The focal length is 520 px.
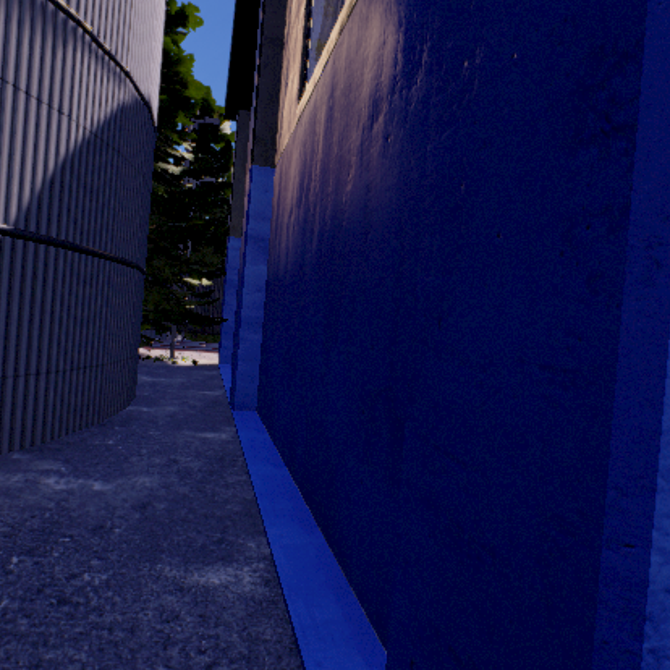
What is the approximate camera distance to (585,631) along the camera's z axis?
93 centimetres

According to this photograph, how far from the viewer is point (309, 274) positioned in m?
6.18

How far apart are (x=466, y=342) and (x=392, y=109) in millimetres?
2795

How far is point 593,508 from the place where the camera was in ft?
3.07

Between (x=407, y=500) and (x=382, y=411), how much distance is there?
1.72 meters

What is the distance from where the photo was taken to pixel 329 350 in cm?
498

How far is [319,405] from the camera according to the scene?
5206mm

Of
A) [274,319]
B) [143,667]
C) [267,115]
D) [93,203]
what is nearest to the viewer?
[143,667]

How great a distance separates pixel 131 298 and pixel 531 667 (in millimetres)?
9894

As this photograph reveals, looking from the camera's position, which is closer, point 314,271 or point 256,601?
point 256,601

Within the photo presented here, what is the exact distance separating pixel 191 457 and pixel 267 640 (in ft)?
13.7

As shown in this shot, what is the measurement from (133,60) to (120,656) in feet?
29.9

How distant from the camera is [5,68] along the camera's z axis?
600 centimetres

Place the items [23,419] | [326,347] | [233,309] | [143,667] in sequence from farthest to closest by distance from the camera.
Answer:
[233,309], [23,419], [326,347], [143,667]

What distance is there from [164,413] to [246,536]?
229 inches

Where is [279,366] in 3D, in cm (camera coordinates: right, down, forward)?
(-88, 48, 803)

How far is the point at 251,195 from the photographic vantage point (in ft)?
34.4

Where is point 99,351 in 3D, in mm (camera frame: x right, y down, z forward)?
(-3886, 274, 8419)

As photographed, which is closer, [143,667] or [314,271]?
[143,667]

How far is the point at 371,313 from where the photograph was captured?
150 inches

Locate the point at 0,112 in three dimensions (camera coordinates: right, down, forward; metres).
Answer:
(-3.96, -2.64, 5.99)

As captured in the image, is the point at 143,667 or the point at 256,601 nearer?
the point at 143,667

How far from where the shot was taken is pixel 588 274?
984 millimetres
